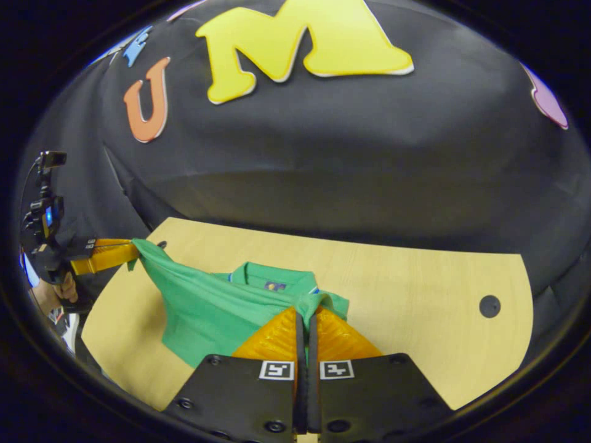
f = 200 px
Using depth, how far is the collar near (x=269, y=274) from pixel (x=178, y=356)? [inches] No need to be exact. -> 11 in
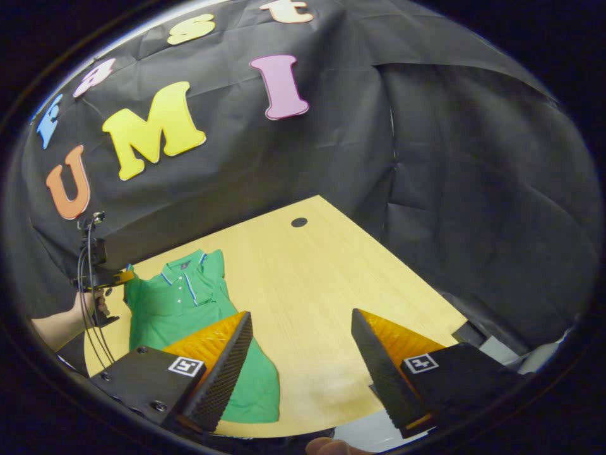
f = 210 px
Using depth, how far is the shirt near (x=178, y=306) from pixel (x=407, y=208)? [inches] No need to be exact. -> 38 in
